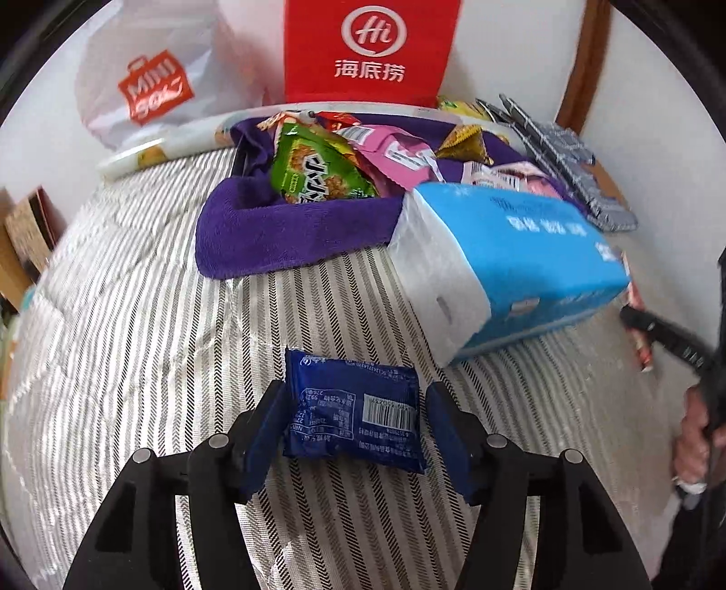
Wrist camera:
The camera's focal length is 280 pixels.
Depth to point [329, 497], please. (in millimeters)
About 97 mm
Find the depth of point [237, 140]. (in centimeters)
About 24.4 cm
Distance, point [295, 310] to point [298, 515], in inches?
About 4.0 in
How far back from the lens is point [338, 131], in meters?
About 0.172 m
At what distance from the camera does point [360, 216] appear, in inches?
About 5.9 in
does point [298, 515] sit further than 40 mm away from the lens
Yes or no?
Yes
